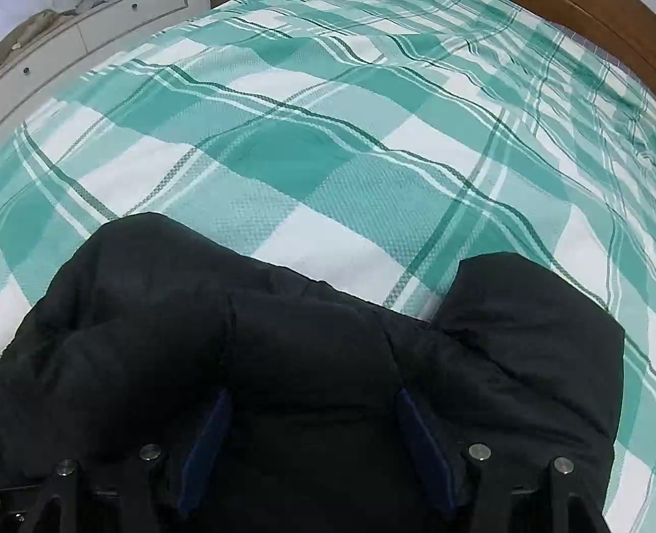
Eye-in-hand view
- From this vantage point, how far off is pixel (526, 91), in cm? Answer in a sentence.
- The estimated depth of pixel (526, 91) from the camera is 40.3cm.
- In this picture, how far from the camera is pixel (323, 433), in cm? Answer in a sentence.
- Measured from the camera, pixel (323, 433) is 10.8cm away.
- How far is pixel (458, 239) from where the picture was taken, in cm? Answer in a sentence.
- In this image, the depth of pixel (458, 239) is roughly 19.2cm.
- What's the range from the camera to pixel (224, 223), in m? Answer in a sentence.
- The distance between the lens and pixel (224, 223) is 0.184m.
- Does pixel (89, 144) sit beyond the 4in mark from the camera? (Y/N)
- Y
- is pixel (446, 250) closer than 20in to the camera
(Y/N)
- Y
